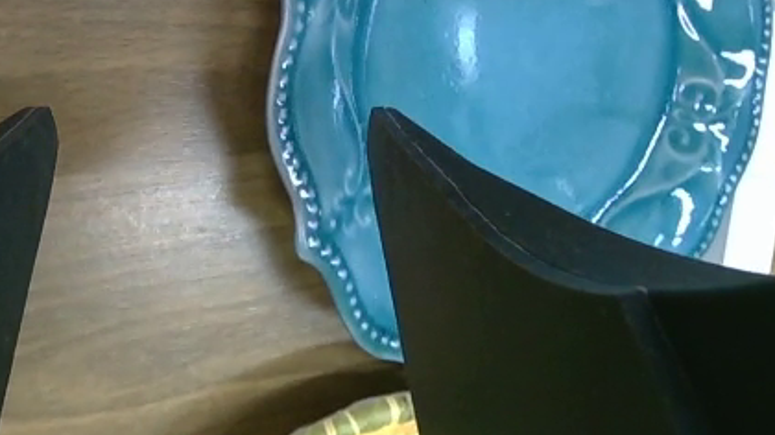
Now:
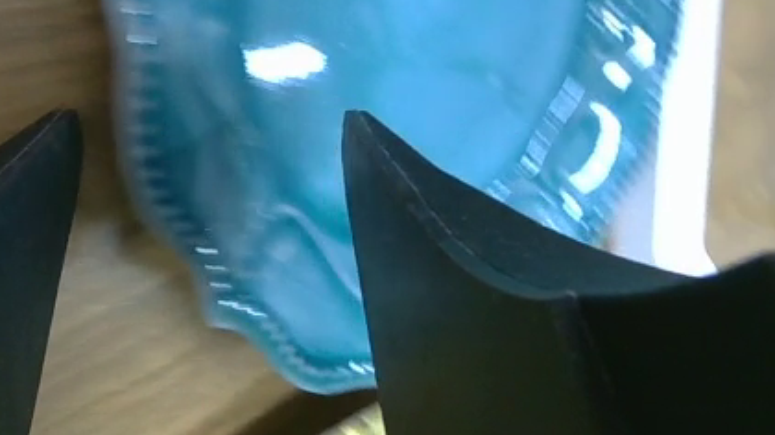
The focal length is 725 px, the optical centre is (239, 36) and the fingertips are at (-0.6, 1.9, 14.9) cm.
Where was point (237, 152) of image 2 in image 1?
[347, 128]
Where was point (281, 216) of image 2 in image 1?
[369, 192]
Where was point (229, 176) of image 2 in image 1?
[337, 143]
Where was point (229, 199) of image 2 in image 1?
[334, 162]
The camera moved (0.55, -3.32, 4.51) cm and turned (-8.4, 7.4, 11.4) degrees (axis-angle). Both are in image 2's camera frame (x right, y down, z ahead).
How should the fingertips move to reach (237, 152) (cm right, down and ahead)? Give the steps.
In image 1: (347, 128)
Lens distortion: small
Without the rotation = (347, 128) rotated by (8.4, -7.4, -11.4) degrees = (258, 8)
Disparity in y = 8 - 152 = -144 px
Pixels from centre = 8 - 36 = -28 px
Depth = (focal length * move down - pixels from centre * move ahead) / disparity = (725 * (-3.32) - (-28) * 4.51) / (-144) = (-2407 - (-126.28)) / (-144) = -2280.72 / (-144) = 15.8 cm
Right of the camera = (x - centre x) * depth / focal length = (237 - 239) * 15.8 / 725 = 0.0 cm
Down from the camera = (y - centre y) * depth / focal length = (152 - 36) * 15.8 / 725 = 2.5 cm
From the fingertips = (right, down, depth) - fingertips = (0.0, 2.5, 15.8) - (-0.6, 1.9, 14.9) = (0.6, 0.6, 0.9) cm
Would closing now pinch that exact spot? maybe
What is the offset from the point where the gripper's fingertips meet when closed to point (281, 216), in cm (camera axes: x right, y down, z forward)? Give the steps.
In image 1: (369, 192)
Lens distortion: small
Without the rotation = (369, 192) rotated by (8.4, -7.4, -11.4) degrees = (290, 64)
Disparity in y = 64 - 216 = -152 px
Pixels from centre = 64 - 36 = 28 px
Depth = (focal length * move down - pixels from centre * move ahead) / disparity = (725 * (-3.32) - 28 * 4.51) / (-152) = (-2407 - 126.28) / (-152) = -2533.28 / (-152) = 16.7 cm
Right of the camera = (x - centre x) * depth / focal length = (281 - 239) * 16.7 / 725 = 1.0 cm
Down from the camera = (y - centre y) * depth / focal length = (216 - 36) * 16.7 / 725 = 4.1 cm
From the fingertips = (right, down, depth) - fingertips = (1.0, 4.1, 16.7) - (-0.6, 1.9, 14.9) = (1.6, 2.2, 1.8) cm
Would closing now pinch that exact spot? no
